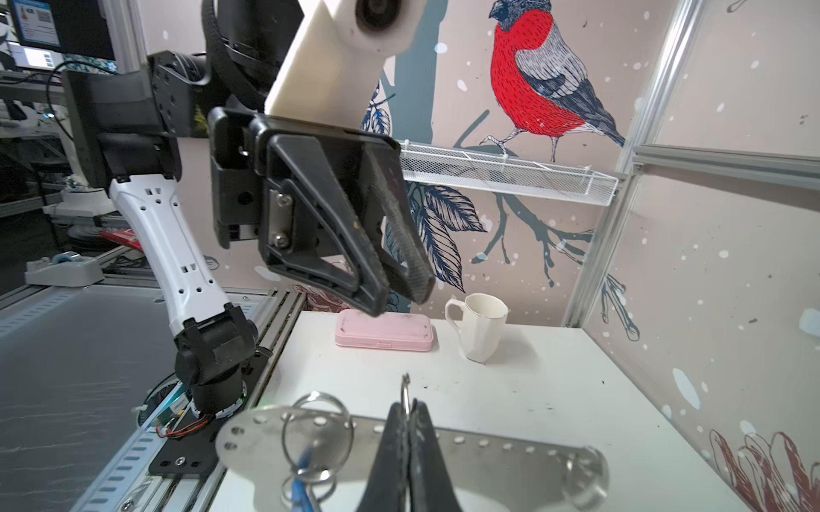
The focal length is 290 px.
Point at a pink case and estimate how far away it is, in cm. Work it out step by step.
Pixel: (394, 331)
Endpoints: (336, 326), (432, 333)
Apparent span = √((432 - 336)² + (333 - 326)²) = 96 px
Real span ≈ 20.1 cm
Depth = focal length × real span / apparent span = 290 × 20.1 / 96 = 60.7 cm
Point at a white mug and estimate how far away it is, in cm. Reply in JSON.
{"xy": [474, 327], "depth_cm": 55.4}
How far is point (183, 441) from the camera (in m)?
0.375
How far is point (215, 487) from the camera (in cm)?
34.7
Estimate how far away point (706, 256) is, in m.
0.514
